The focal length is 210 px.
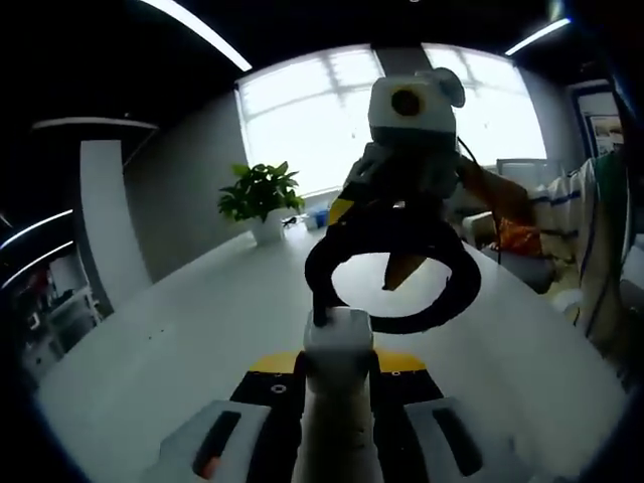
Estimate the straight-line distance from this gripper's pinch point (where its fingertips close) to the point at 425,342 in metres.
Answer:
0.112

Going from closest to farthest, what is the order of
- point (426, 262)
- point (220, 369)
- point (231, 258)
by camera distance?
point (220, 369) < point (426, 262) < point (231, 258)

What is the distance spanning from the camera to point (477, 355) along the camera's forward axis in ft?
0.449

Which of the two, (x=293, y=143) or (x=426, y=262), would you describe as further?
(x=293, y=143)

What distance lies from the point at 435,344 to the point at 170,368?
32.8 cm

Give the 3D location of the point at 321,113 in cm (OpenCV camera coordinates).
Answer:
(-10.9, -155.4, 198.3)

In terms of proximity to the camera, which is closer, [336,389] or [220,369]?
[336,389]

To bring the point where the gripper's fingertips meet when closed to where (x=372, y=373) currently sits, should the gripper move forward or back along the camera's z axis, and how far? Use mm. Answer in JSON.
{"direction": "back", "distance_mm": 31}

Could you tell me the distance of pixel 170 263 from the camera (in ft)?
8.207

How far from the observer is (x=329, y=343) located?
0.096 meters

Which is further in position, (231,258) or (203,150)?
(203,150)

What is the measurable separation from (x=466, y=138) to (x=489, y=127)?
1.473 feet

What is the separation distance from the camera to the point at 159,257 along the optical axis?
247.1 centimetres

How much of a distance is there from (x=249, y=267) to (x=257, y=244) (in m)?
0.333

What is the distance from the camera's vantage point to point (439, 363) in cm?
14.8

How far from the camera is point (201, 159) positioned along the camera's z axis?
2100 mm

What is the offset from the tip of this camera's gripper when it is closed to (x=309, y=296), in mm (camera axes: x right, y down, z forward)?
(-32, 17, 209)

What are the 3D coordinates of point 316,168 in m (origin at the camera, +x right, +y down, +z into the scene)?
(-0.163, -0.930, 2.194)

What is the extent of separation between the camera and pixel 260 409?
5.4cm

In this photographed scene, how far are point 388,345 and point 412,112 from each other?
212mm

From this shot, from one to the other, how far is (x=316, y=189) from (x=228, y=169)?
1.081 meters

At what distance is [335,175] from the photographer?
2.208 metres

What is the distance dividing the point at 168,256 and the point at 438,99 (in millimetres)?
3427

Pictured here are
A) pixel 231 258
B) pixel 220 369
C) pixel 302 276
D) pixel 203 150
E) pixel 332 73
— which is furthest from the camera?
pixel 203 150

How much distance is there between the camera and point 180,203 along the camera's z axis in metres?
2.258

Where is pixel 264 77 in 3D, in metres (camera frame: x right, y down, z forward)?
(-0.816, -2.133, 1.826)

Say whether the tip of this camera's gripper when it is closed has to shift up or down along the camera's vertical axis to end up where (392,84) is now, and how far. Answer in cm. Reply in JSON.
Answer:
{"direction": "up", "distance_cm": 18.7}
